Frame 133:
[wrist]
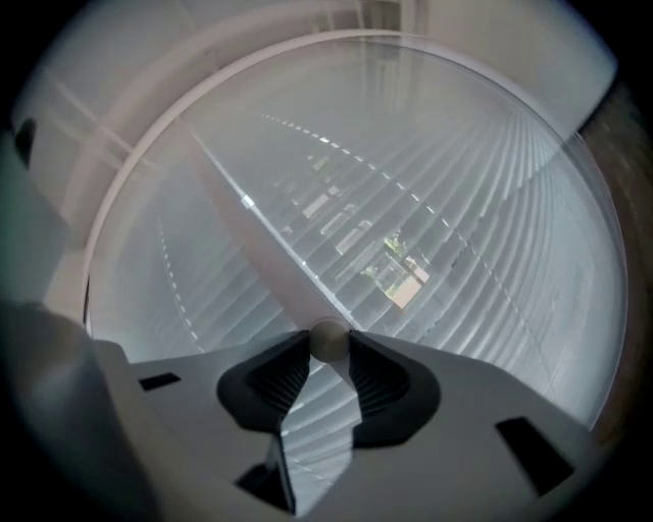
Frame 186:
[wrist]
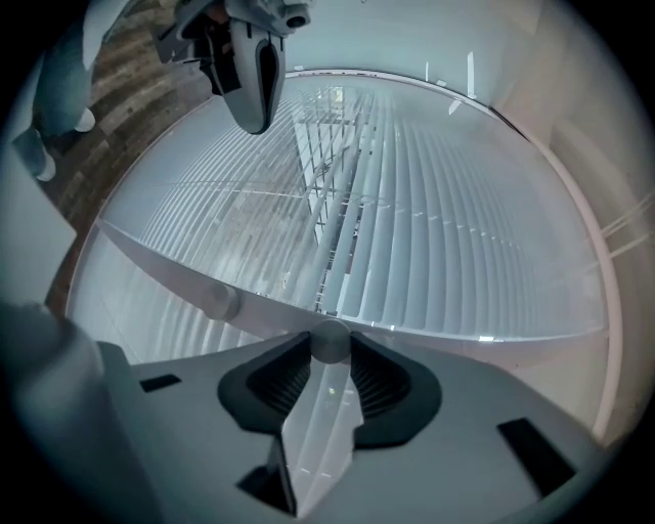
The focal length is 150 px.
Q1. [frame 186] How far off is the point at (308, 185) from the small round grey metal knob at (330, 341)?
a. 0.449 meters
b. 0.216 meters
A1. b.

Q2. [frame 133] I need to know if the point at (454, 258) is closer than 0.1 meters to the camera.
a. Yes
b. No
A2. b.

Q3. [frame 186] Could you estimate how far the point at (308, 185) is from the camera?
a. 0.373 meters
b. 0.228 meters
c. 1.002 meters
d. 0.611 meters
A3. b.

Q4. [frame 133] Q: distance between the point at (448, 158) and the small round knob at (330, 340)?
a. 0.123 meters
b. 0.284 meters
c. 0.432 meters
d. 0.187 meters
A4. b.

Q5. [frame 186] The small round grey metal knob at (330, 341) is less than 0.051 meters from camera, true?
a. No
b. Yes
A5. a.

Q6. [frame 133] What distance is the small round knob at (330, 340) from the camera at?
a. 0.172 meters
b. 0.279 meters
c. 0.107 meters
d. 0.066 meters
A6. c.

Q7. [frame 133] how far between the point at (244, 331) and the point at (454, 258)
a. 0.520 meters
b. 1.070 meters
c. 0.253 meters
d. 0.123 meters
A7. c.

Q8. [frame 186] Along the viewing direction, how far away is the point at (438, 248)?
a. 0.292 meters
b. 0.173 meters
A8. b.

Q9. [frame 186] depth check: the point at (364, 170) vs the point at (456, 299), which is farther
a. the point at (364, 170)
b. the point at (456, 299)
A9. a.

